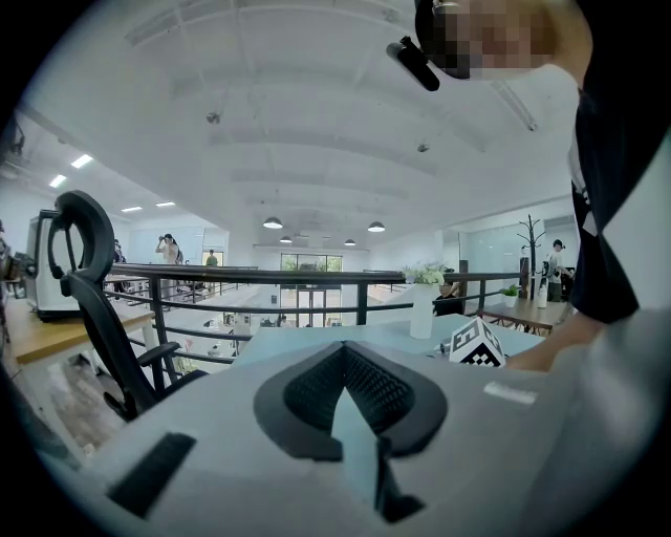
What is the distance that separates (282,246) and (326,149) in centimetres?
399.5

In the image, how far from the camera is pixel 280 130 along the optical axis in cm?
233.4

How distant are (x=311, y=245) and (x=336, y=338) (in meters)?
5.53

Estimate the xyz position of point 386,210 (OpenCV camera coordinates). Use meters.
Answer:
(1.652, -2.114, 5.506)

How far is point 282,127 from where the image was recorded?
226.8 centimetres

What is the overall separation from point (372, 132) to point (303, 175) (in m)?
2.15

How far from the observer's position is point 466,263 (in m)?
3.00

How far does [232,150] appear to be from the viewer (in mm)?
2570

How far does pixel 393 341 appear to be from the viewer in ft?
2.01

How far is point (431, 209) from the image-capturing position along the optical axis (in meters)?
3.88

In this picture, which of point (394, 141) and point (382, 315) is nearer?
point (382, 315)

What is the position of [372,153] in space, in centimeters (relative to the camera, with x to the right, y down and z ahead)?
(69.6, -254.1, 303.9)

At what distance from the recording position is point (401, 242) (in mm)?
5252

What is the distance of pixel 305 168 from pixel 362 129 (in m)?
1.76

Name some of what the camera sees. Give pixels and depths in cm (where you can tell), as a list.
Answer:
- black railing [314,278]: 89.0 cm
- office chair [94,282]

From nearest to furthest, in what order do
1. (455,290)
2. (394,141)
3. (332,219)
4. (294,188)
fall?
(394,141)
(455,290)
(294,188)
(332,219)

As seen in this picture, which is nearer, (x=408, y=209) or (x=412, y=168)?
(x=412, y=168)

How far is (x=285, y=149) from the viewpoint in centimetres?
285.5
